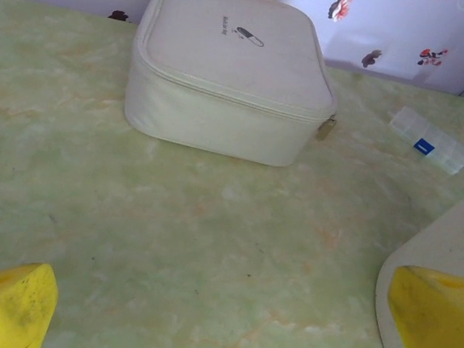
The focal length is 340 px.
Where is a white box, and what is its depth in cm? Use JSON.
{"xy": [229, 79], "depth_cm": 33.9}
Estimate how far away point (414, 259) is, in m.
0.317
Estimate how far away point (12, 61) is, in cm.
38.4
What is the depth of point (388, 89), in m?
0.658
